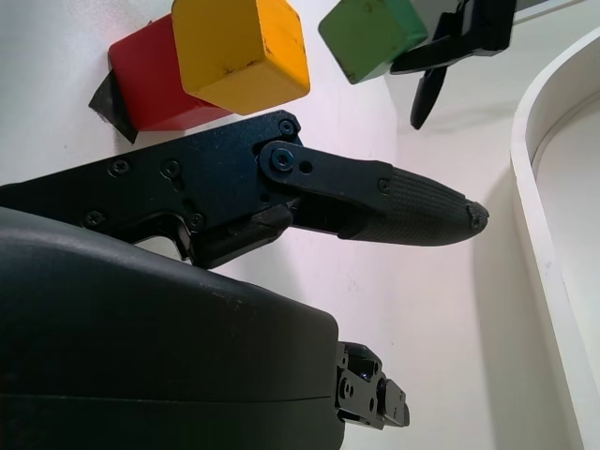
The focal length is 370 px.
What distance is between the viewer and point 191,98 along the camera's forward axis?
186mm

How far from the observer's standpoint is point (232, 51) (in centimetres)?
16.2

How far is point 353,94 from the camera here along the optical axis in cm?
57.7

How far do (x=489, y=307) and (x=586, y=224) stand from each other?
26.3 centimetres

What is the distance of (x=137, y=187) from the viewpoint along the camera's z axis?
80 millimetres

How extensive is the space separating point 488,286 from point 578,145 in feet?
1.262

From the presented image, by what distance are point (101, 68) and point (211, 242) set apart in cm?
16.1

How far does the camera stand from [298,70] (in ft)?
0.600

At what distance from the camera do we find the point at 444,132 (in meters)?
0.875

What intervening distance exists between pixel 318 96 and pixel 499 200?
0.494m

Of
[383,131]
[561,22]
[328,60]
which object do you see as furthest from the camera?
[561,22]

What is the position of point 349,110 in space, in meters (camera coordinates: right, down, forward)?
(0.061, -0.172, 0.546)

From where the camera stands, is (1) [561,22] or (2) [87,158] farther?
(1) [561,22]

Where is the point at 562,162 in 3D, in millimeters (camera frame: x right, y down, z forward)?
(535, -133, 768)

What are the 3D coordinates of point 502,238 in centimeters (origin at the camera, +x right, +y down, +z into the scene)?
(37.3, 2.4, 70.4)

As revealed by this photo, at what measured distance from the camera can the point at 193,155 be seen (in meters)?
0.086

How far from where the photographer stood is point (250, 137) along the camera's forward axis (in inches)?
3.61

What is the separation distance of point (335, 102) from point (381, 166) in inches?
16.81

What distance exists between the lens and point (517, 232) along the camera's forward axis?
693 mm

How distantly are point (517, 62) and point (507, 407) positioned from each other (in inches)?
30.17

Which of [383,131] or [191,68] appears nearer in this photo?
[191,68]

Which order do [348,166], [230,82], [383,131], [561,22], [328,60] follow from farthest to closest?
[561,22] → [383,131] → [328,60] → [230,82] → [348,166]

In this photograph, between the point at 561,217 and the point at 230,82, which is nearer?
the point at 230,82
